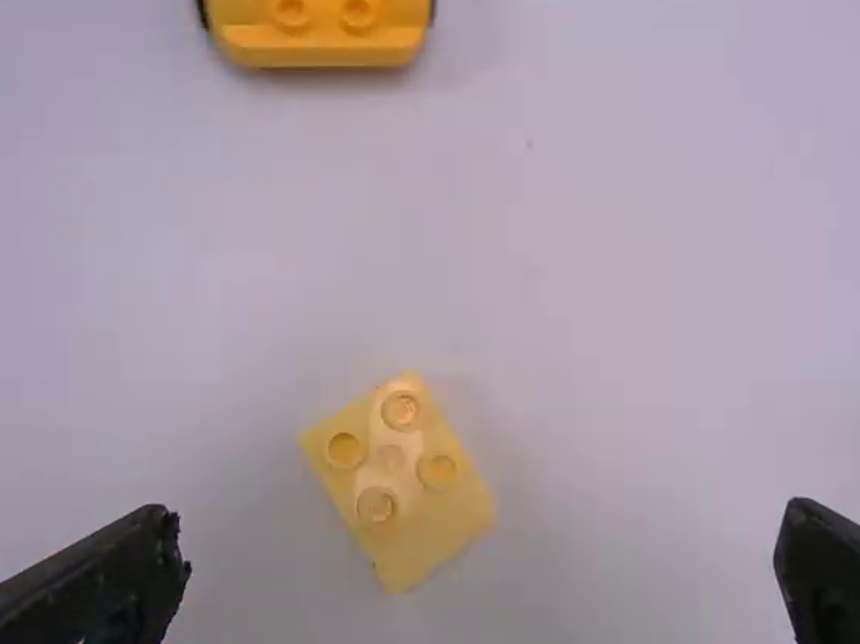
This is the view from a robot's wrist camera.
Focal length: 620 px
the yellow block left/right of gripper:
left
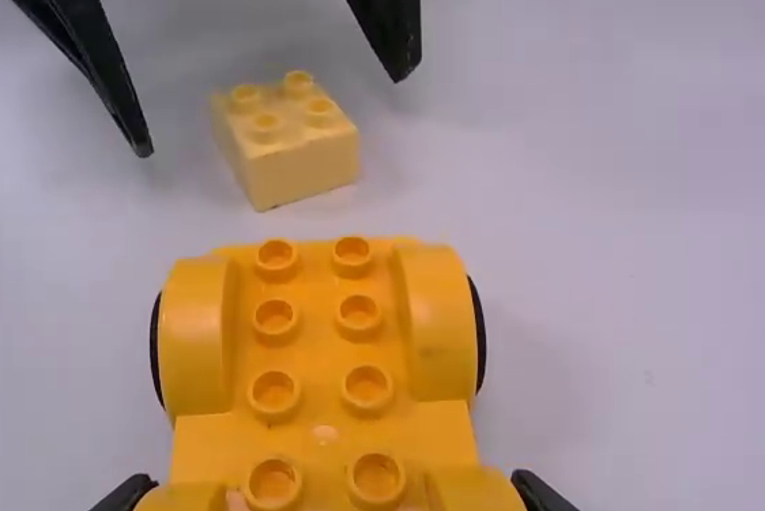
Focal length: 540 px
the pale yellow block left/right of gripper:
left
